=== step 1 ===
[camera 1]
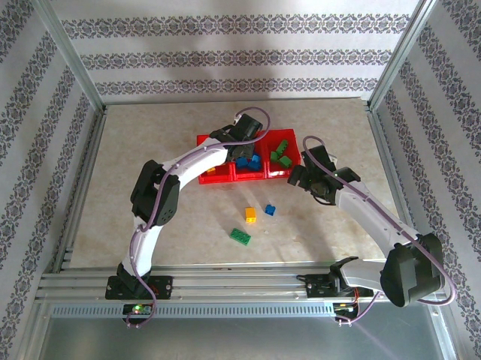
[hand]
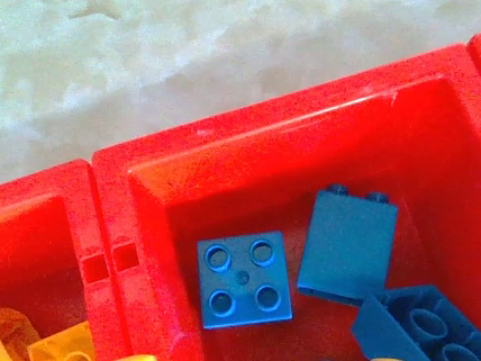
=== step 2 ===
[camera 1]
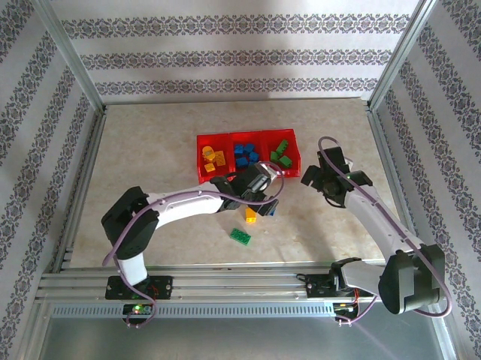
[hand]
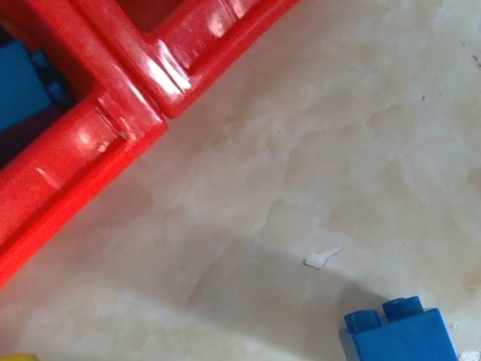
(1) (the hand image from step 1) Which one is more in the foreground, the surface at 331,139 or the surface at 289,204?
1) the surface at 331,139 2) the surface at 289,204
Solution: 1
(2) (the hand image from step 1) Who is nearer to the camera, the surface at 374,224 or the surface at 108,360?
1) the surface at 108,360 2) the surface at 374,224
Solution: 1
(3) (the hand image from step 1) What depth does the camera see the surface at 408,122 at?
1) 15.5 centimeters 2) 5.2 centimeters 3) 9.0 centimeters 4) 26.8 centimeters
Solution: 1
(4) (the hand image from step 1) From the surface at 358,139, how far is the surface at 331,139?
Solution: 1.2 centimeters
